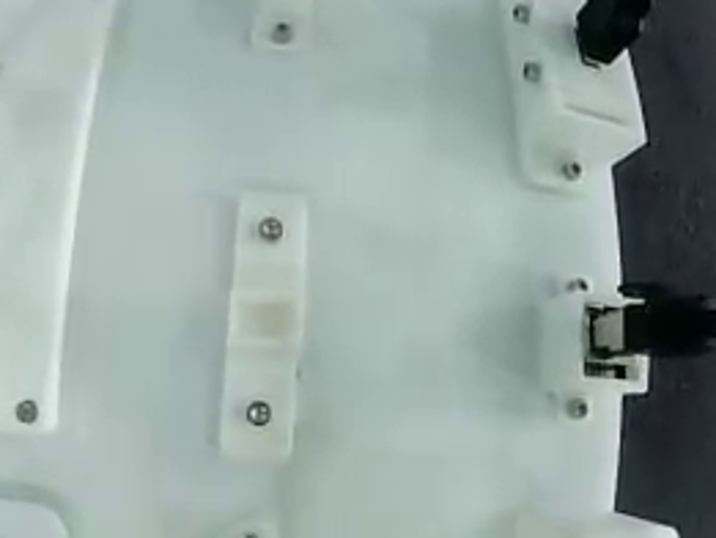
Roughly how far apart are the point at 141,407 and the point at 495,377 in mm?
82

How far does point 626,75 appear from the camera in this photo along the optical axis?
0.140 metres

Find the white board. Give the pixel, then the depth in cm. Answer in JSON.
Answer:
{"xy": [366, 177], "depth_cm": 14.0}

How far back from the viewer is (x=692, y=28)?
19.9 centimetres

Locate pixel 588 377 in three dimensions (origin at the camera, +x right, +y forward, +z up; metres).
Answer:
(0.052, 0.122, -0.022)

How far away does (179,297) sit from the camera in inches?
4.88

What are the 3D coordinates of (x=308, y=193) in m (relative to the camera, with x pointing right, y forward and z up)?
(-0.011, 0.136, 0.018)

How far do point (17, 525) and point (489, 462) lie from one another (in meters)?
0.111

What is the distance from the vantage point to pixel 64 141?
0.399 feet

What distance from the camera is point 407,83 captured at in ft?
0.487

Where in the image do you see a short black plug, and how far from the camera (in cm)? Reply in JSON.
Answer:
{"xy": [613, 12], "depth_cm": 12.0}

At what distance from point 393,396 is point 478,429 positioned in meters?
0.022

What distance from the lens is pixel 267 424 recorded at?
120 mm

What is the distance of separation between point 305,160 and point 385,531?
0.088 m

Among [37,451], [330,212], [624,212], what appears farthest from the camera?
[624,212]

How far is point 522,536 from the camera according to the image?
0.124m

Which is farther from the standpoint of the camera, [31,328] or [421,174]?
[421,174]

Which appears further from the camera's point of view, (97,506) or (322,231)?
(322,231)

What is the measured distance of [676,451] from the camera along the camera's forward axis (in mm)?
153
